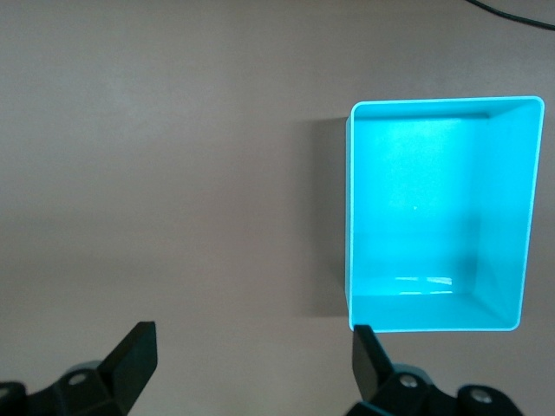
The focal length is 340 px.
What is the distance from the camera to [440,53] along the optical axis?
1.646 feet

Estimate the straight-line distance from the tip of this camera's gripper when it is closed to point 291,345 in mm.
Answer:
473

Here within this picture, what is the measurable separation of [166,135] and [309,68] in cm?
24.9

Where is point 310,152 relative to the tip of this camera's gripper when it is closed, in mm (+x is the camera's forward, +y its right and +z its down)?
(372, 61, -151)

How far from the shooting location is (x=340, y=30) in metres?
0.501

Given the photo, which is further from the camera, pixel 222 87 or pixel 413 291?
pixel 413 291

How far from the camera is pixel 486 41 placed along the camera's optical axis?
496 millimetres

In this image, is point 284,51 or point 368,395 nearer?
point 368,395

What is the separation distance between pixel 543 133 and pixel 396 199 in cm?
24.4

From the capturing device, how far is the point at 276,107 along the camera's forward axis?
52.5 centimetres

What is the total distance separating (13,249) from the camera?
1.914 feet

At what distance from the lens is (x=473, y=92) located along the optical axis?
1.673 feet

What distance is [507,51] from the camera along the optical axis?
0.498m

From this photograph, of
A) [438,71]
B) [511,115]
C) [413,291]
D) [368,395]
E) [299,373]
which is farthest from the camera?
[299,373]

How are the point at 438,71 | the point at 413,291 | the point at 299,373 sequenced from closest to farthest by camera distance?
1. the point at 438,71
2. the point at 413,291
3. the point at 299,373

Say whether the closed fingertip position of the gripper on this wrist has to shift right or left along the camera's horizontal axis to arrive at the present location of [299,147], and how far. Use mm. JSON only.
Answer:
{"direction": "right", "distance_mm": 43}

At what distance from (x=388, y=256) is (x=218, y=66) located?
0.411 meters

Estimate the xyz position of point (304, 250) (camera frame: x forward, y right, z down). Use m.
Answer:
(0.566, 0.042, 0.070)

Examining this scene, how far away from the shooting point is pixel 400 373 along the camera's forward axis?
0.109 metres

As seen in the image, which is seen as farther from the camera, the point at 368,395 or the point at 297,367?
the point at 297,367

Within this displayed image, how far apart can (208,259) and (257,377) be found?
0.789ft

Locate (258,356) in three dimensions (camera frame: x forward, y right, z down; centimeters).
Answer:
(60.5, -3.8, 26.7)

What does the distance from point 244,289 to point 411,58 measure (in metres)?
0.456

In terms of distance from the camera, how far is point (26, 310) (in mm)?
605

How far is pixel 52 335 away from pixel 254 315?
0.378 meters

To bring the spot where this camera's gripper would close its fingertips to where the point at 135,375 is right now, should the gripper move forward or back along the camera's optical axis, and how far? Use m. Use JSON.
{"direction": "back", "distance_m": 0.036}

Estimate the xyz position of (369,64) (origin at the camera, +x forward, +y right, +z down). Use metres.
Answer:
(0.508, 0.137, -0.221)
